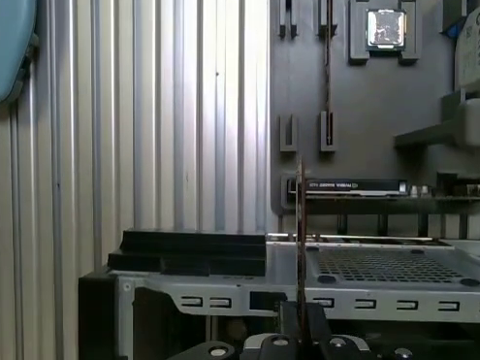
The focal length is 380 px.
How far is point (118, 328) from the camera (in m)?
0.21
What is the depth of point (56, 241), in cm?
37.0
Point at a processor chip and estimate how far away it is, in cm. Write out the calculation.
Position in the image: (385, 23)
Opposite edges: (386, 9), (386, 49)
Size in pixels = 49 - 9 = 40 px
True size ~ 3.6 cm
Depth = focal length * true size / size in pixels = 380 * 3.6 / 40 = 34.2 cm
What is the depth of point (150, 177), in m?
0.36
